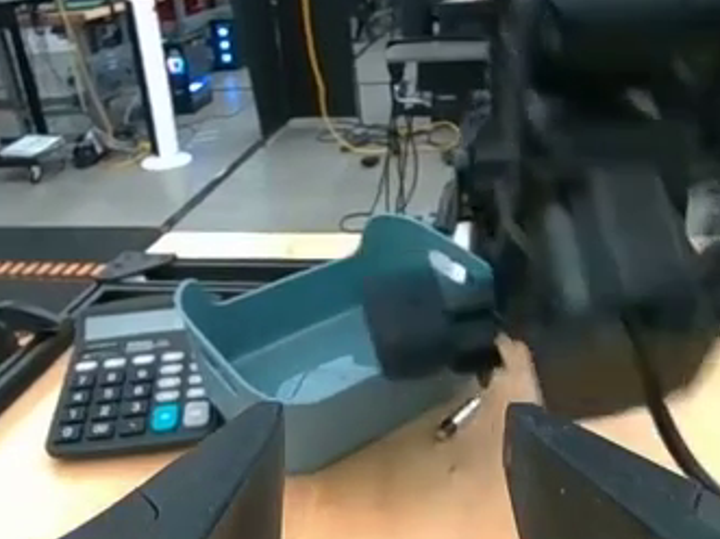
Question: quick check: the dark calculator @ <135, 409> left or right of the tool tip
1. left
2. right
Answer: 1

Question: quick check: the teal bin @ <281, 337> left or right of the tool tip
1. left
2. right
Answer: 1

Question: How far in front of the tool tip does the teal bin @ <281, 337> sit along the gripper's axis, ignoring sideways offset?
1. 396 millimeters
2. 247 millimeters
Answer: 1

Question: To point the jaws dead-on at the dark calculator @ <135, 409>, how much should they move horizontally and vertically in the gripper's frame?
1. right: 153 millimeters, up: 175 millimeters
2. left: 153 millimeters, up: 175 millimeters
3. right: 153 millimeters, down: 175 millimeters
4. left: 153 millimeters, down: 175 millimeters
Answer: 4

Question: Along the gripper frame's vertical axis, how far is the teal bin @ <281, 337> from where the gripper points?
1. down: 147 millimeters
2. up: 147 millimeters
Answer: 1

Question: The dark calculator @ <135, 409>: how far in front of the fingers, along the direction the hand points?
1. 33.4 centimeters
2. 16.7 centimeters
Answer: 1

